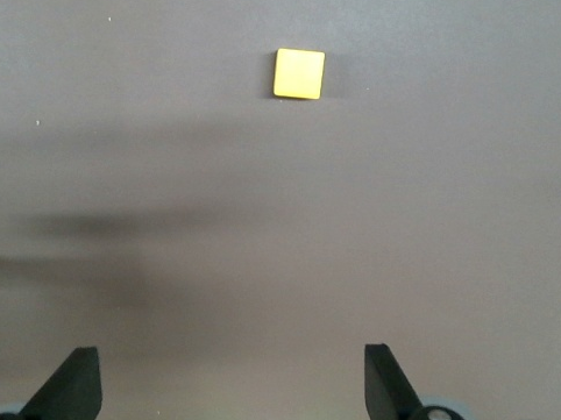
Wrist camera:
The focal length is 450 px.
[request] To get the tool pointing straight at the yellow block, which way do I go and by how much (mm)? Format: JSON Use signs: + is right and up.
[reply] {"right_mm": 55, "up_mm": 154}
[request] Along the approach direction, how far is the yellow block past the fingertips (mm)? Format: JSON
[reply] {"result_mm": 354}
